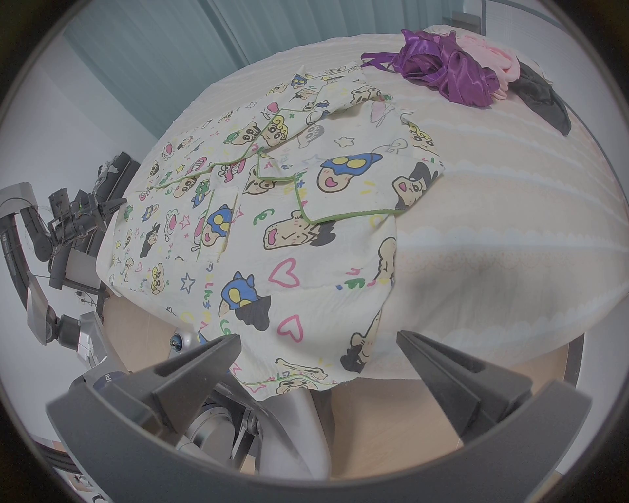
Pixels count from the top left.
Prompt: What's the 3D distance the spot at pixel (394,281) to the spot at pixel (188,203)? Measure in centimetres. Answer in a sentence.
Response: The real-world distance between the spot at pixel (394,281) and the spot at pixel (188,203) is approximately 28.2 cm.

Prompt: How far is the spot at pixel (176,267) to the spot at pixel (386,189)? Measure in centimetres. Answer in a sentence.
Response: The spot at pixel (176,267) and the spot at pixel (386,189) are 24.5 cm apart.

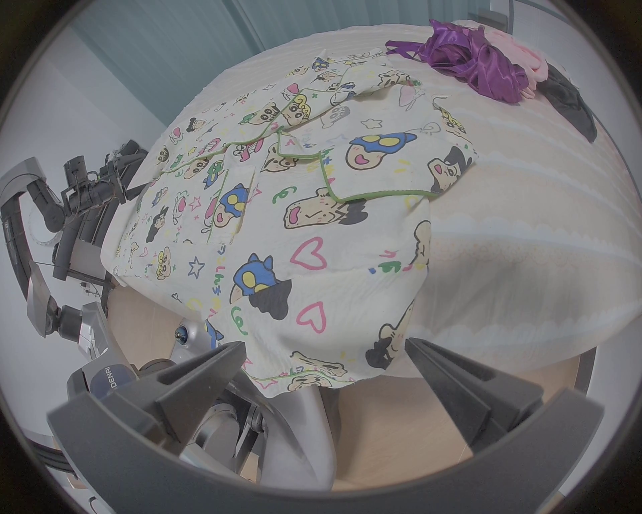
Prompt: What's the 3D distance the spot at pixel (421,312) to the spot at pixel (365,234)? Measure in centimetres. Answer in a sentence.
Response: The real-world distance between the spot at pixel (421,312) and the spot at pixel (365,234) is approximately 6.2 cm.

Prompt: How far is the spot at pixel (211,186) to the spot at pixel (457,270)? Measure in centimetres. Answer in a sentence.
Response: The spot at pixel (211,186) and the spot at pixel (457,270) are 26.3 cm apart.

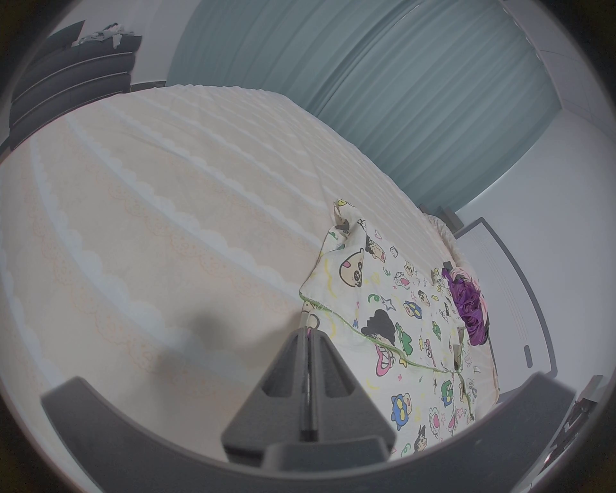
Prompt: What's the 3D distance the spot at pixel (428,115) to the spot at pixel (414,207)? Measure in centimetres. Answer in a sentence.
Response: The real-world distance between the spot at pixel (428,115) and the spot at pixel (414,207) is approximately 80.2 cm.

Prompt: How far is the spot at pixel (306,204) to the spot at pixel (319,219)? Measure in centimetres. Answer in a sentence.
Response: The spot at pixel (306,204) and the spot at pixel (319,219) are 3.0 cm apart.

